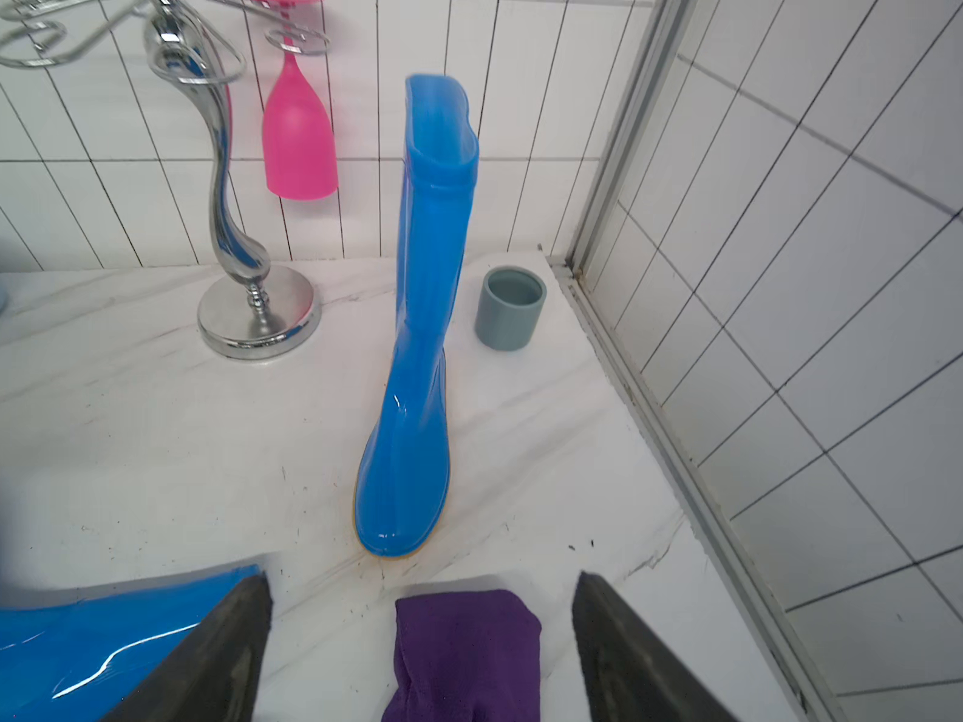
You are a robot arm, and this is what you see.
the cloth seen at (467, 657) sideways distance from gripper (millimetres): right by 23
the cloth seen at (467, 657) forward offset from fingertips along the tool axis (millimetres): 101
Camera frame vertical offset sign from the tool axis for the cloth seen at (467, 657): down
